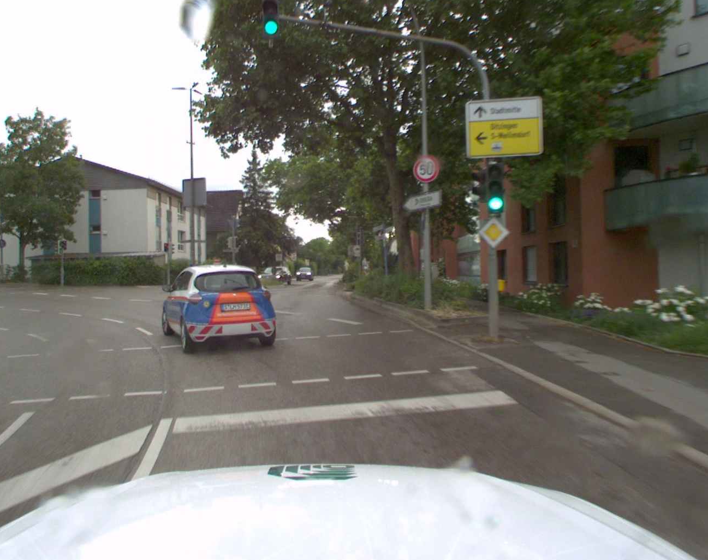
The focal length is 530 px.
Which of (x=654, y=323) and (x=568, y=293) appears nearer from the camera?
(x=654, y=323)

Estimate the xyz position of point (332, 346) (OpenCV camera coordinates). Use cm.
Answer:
(-45, 116, 946)

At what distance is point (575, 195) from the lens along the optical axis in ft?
58.9

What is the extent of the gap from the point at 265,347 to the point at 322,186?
113ft

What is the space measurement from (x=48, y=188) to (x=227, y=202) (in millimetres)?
31597

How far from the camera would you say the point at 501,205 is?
27.4 metres

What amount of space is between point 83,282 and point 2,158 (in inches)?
411

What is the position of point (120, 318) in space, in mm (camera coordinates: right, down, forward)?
(-6818, 1103, 14747)

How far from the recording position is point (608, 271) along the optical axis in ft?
57.4

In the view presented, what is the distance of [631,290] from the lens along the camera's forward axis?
17515 mm

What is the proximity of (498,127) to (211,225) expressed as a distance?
59.1 meters

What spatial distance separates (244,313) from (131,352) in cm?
230

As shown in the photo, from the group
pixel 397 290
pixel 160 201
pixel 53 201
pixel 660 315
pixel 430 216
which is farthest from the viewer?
pixel 160 201

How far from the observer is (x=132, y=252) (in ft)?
127

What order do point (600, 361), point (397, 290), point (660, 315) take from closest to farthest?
point (600, 361) < point (660, 315) < point (397, 290)

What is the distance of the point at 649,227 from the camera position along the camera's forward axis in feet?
56.5

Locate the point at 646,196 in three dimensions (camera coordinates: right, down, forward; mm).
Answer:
(8268, -2390, 16047)

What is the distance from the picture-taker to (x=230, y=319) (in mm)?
8732

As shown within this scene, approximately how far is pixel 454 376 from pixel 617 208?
12.6 m

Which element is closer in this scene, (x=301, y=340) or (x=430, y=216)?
(x=301, y=340)

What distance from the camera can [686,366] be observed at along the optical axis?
7175 mm

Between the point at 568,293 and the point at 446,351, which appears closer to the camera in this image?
the point at 446,351

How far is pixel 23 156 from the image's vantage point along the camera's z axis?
34741mm
